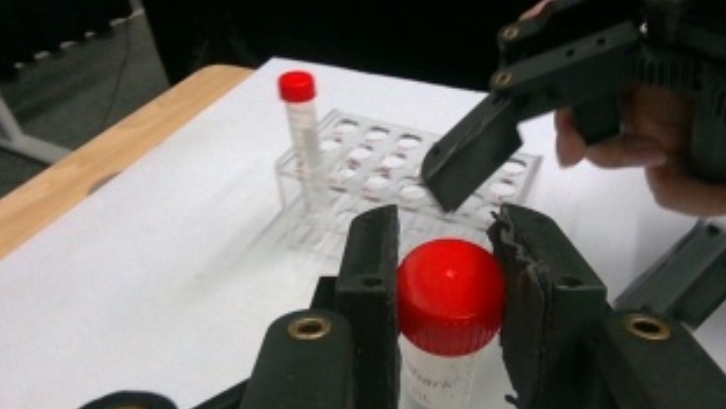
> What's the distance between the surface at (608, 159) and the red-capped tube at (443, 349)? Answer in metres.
Approximately 0.153 m.
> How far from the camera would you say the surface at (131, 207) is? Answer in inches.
Approximately 16.4 in.
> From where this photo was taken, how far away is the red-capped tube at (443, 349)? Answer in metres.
Approximately 0.086 m.
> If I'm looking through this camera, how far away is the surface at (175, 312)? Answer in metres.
Approximately 0.329 m.
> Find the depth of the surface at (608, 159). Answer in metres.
Approximately 0.203 m.
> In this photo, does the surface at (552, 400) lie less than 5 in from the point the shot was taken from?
Yes.
